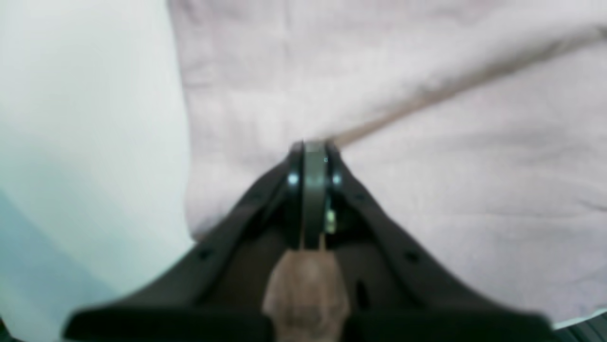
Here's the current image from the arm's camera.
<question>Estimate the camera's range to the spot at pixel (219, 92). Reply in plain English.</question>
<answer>Approximately 13.3 centimeters.</answer>
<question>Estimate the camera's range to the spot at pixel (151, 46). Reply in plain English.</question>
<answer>Approximately 12.8 centimeters.</answer>
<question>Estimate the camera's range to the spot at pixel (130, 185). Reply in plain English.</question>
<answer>Approximately 14.9 centimeters.</answer>
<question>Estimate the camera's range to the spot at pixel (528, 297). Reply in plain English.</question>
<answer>Approximately 16.7 centimeters.</answer>
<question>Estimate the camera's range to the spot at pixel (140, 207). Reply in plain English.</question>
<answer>Approximately 15.3 centimeters.</answer>
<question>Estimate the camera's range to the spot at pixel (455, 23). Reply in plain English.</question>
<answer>Approximately 12.2 centimeters.</answer>
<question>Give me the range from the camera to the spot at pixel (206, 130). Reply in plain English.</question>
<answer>The camera is 13.9 centimeters from the spot at pixel (206, 130).</answer>
